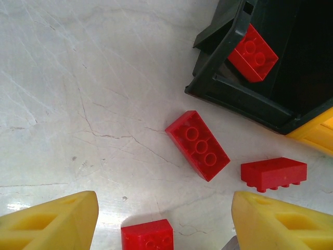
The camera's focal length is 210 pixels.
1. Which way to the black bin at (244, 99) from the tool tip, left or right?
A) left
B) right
B
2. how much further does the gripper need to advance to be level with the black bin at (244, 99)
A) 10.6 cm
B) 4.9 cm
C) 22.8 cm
A
